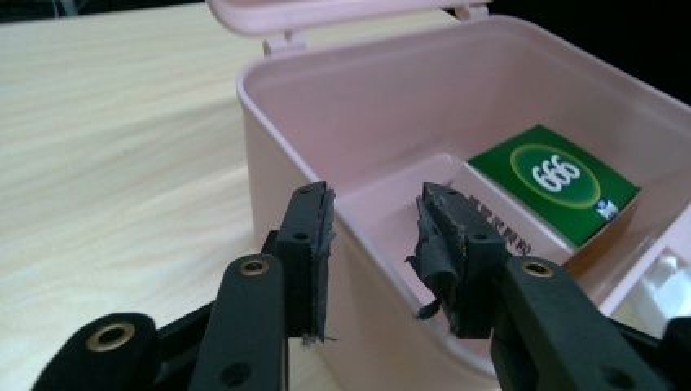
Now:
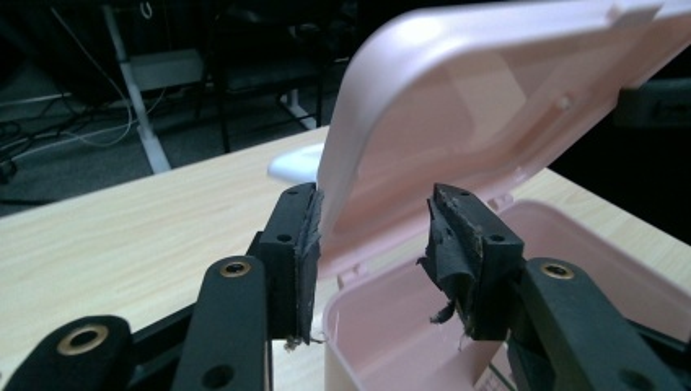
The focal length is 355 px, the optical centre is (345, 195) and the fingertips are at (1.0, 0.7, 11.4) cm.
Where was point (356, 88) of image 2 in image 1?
out of view
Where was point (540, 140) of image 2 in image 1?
out of view
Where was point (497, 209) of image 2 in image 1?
[469, 18]
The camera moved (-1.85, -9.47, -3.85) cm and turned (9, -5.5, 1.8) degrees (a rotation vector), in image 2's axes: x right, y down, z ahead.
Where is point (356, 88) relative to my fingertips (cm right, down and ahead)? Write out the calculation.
In image 1: out of view, so can't triangulate
Estimated depth ≈ 11.0 cm
Right of the camera = (x − centre x) × depth / focal length = (356 − 345) × 11.0 / 355 = 0.3 cm
Down from the camera = (y − centre y) × depth / focal length = (88 − 195) × 11.0 / 355 = -3.3 cm
From the fingertips = (right, down, depth) − fingertips = (0.3, -3.3, 11.0) − (1.0, 0.7, 11.4) = (-0.7, -4.0, -0.4) cm
Between the fingers? no
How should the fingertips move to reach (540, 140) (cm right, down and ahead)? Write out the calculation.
In image 1: out of view, so can't triangulate
Estimated depth ≈ 25.1 cm
Right of the camera = (x − centre x) × depth / focal length = (540 − 345) × 25.1 / 355 = 13.8 cm
Down from the camera = (y − centre y) × depth / focal length = (140 − 195) × 25.1 / 355 = -3.9 cm
From the fingertips = (right, down, depth) − fingertips = (13.8, -3.9, 25.1) − (1.0, 0.7, 11.4) = (12.8, -4.6, 13.7) cm
Between the fingers? no
